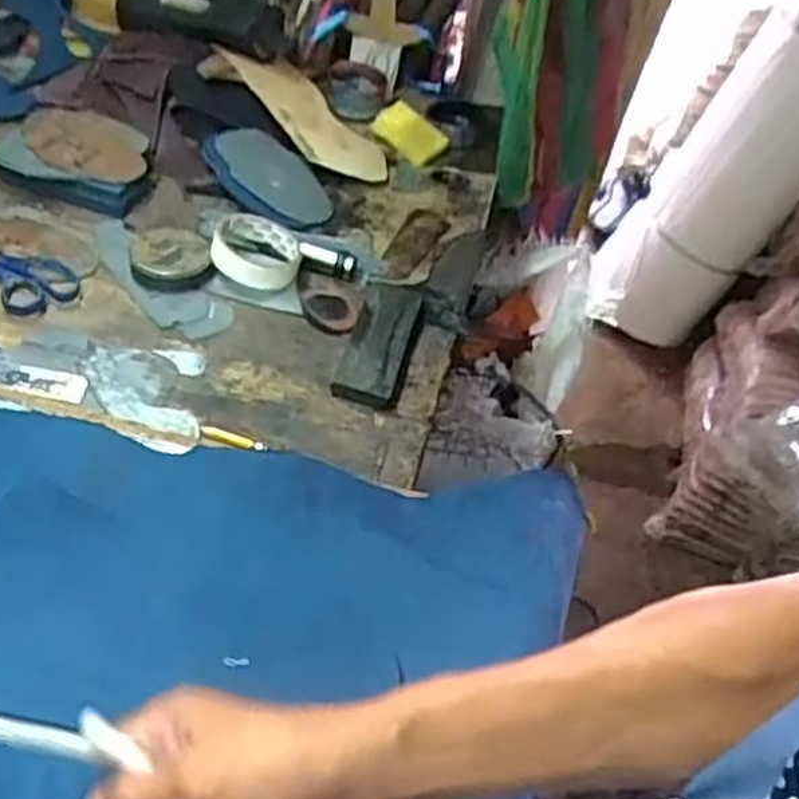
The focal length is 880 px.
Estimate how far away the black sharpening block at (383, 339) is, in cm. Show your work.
Edges: (400, 285), (360, 405)
Physical span: about 11.3 cm
Apparent span = sqrt((400 - 360)^2 + (405 - 285)^2) = 126 px
Distance from the camera = focal length * physical span / apparent span = 880 * 11.3 / 126 = 78.9 cm
